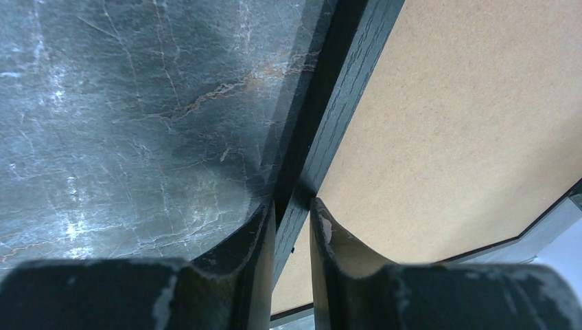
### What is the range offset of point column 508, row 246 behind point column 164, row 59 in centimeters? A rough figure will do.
34 centimetres

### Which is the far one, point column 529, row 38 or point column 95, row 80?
point column 529, row 38

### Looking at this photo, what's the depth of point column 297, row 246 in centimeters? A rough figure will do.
18 centimetres

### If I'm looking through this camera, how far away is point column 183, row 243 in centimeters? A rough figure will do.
15 centimetres

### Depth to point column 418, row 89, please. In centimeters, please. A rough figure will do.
14 centimetres

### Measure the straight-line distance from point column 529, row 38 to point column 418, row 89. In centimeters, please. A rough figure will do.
7 centimetres

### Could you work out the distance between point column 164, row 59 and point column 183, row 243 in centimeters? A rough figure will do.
9 centimetres

